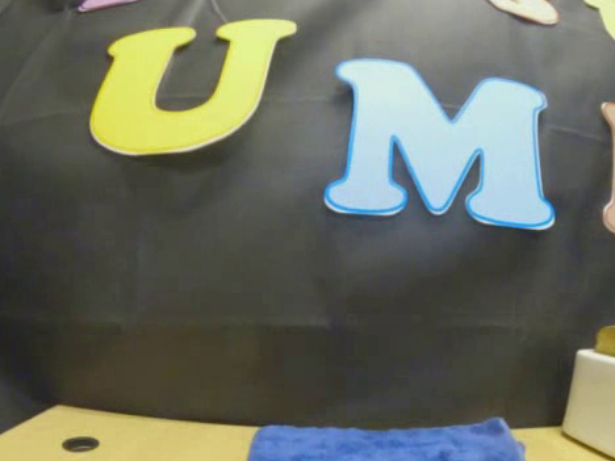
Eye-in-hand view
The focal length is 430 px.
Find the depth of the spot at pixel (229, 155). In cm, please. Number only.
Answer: 69.2
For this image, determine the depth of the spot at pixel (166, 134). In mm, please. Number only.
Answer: 671
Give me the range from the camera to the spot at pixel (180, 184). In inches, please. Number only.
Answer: 26.9
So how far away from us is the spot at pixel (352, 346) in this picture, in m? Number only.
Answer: 0.647
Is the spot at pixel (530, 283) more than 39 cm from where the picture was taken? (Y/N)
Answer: Y.
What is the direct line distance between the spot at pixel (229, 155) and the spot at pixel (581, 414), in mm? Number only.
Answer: 773
